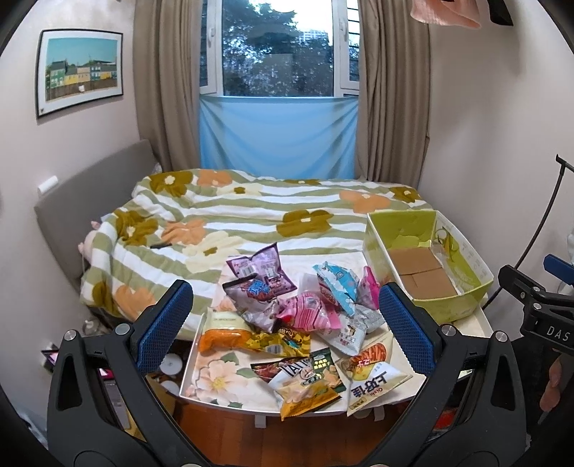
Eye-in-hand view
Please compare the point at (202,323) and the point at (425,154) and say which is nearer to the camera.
point at (202,323)
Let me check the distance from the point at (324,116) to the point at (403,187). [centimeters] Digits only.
80
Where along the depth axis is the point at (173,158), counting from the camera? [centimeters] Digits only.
150
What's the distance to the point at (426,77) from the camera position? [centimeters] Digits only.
113
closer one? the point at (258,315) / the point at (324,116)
point at (258,315)
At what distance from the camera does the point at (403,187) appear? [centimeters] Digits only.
145
